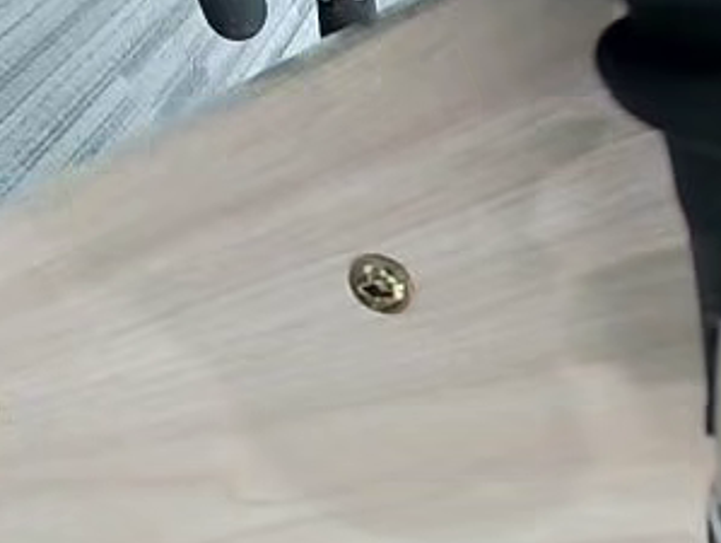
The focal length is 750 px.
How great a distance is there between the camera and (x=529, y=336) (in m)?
0.11

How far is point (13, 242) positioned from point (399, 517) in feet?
0.29

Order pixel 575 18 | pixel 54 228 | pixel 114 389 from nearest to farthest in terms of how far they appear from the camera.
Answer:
pixel 575 18
pixel 54 228
pixel 114 389

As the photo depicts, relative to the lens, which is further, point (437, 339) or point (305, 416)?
point (305, 416)

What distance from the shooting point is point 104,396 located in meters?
0.16

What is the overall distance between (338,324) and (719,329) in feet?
0.21

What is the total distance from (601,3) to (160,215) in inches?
2.93

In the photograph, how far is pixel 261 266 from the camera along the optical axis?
4.71 inches

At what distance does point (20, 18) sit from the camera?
0.91 metres

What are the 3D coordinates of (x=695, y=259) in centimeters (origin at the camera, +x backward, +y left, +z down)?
(-6.7, -3.0, -0.1)

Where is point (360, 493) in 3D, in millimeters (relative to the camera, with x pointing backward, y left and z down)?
(-147, 0, 43)

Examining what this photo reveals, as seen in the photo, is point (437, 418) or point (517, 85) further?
point (437, 418)

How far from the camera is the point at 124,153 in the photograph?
0.391 feet

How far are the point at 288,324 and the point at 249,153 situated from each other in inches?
1.21

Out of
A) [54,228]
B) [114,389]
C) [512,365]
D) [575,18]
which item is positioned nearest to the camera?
[575,18]

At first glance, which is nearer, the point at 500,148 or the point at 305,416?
the point at 500,148

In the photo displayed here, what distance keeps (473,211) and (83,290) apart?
0.08 m

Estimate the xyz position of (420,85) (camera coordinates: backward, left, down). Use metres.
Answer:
(-0.093, -0.008, -0.023)

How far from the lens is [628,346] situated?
0.337 feet

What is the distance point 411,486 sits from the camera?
13.9cm

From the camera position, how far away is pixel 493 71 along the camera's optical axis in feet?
0.29

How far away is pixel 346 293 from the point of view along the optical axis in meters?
0.12
